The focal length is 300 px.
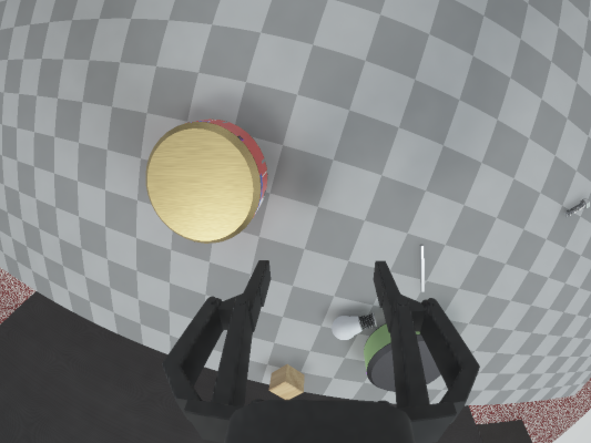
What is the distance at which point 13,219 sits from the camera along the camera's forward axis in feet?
0.84

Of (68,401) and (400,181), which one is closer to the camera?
(400,181)

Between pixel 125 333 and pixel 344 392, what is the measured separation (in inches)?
10.70

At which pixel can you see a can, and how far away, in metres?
[206,179], 0.183 metres

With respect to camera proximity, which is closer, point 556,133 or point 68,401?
point 556,133

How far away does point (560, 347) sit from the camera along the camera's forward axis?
0.27 meters

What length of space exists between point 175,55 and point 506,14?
25.6 centimetres

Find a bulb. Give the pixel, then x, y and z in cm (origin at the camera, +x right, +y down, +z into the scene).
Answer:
(352, 326), at (4.8, 9.1, 24.1)

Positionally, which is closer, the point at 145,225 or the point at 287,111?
the point at 287,111

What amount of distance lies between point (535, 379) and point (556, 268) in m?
0.22

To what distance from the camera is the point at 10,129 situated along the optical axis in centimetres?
21.1

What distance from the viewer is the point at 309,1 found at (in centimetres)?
16.4

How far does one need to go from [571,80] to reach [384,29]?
0.18 m

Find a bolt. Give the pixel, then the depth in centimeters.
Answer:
[578, 207], 19.1 centimeters

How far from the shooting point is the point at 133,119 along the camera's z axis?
0.669 ft

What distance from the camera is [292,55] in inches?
7.11

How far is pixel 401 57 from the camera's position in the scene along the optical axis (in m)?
0.17

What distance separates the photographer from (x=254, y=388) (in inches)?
24.11

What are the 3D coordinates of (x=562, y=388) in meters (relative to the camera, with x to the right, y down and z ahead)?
(0.478, 0.304, 0.313)

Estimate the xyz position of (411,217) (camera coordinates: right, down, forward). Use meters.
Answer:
(0.091, -0.003, 0.218)

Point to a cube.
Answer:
[286,382]
